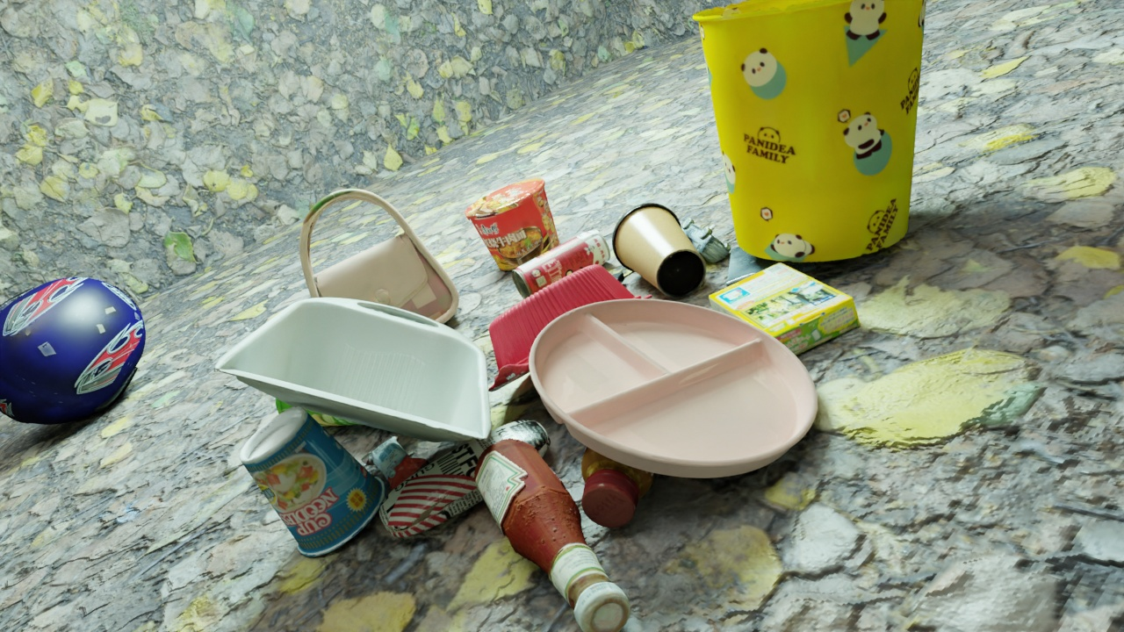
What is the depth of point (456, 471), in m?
0.686
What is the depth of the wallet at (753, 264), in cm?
92.0
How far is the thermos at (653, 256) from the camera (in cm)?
97.7
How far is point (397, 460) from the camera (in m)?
0.791
